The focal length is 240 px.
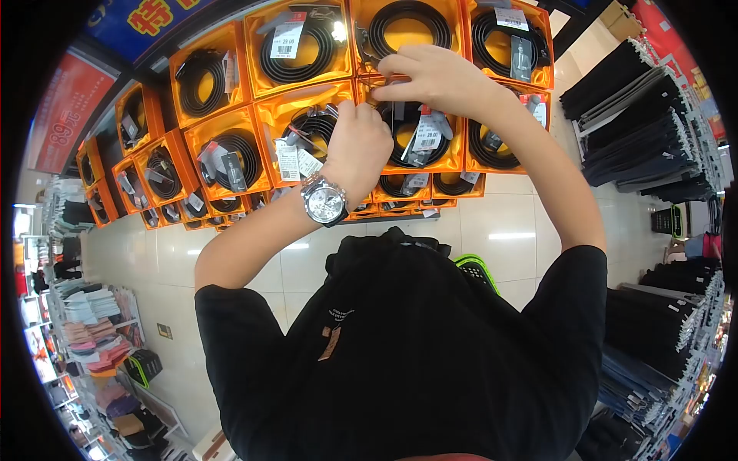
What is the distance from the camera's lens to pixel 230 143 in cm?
31.8

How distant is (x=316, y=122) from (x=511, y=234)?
1.52 m

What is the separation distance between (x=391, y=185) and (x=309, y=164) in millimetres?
300

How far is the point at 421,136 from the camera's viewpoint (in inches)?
11.62

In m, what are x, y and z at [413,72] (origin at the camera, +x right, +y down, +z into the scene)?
(0.035, -0.166, 0.191)

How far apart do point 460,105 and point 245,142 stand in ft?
1.07

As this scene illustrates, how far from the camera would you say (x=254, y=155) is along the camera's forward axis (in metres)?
0.33

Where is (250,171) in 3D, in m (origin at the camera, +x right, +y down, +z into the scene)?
(-0.216, -0.117, 0.350)

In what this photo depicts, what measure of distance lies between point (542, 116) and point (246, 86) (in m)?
0.45

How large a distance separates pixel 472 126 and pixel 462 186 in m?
0.30

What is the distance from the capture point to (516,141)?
8.73 inches

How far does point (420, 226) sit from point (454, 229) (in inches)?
8.82

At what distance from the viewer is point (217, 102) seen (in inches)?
10.35

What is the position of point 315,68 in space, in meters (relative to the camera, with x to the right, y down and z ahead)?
(-0.086, -0.236, 0.255)

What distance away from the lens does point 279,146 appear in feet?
1.05

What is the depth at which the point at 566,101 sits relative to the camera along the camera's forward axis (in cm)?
133.9

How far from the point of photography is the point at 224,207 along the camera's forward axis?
62.5cm

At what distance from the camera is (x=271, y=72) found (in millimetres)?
252
